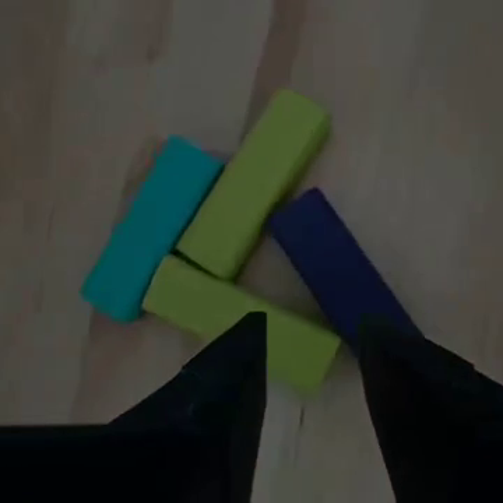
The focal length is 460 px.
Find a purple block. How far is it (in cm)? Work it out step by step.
Position in the image: (341, 277)
Edges: (314, 295), (367, 258)
Size in the image = √((367 - 314)² + (295 - 258)²) = 65 px
True size ≈ 2.3 cm
Depth = focal length · true size / size in the image = 460 · 2.3 / 65 = 16.3 cm
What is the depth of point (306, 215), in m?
0.168
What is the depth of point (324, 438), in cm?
17.5
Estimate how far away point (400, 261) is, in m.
0.175
